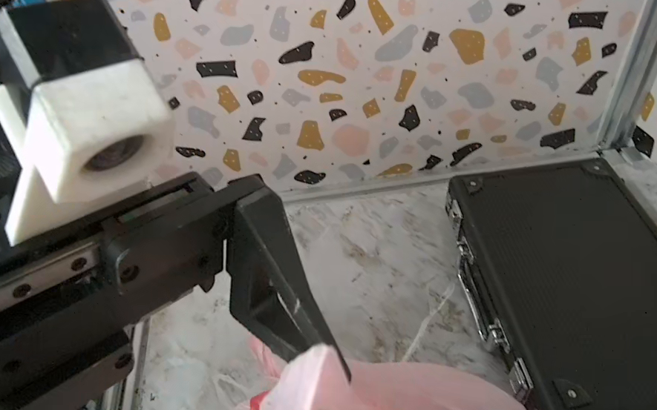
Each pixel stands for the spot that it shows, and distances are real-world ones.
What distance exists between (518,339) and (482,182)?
19.9 centimetres

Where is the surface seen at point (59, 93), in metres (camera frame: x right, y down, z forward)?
(-0.067, -0.026, 0.119)

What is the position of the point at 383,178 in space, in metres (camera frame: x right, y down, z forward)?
(0.086, -0.043, 0.802)

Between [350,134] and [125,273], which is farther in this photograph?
[350,134]

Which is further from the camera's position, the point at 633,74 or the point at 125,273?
the point at 633,74

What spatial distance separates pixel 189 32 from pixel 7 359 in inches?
19.91

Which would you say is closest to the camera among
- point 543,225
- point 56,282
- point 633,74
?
point 56,282

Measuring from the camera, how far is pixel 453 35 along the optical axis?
657mm

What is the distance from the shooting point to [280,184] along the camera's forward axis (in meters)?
0.790

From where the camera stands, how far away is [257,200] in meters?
0.207

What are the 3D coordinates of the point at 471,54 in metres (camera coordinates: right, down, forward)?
(0.195, -0.196, 0.681)

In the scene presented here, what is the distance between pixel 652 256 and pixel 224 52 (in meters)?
0.539

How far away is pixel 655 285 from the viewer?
0.527 meters

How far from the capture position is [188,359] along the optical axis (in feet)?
1.849

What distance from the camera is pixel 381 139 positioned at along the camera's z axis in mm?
757

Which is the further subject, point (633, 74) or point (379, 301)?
point (633, 74)

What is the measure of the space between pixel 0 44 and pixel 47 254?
3.08 inches

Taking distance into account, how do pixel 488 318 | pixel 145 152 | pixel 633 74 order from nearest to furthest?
pixel 145 152, pixel 488 318, pixel 633 74

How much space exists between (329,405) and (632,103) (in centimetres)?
79.8

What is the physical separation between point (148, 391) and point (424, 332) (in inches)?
11.99

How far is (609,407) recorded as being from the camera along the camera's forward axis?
451 millimetres

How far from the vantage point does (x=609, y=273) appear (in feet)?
1.766

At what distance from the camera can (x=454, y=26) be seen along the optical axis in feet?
2.130
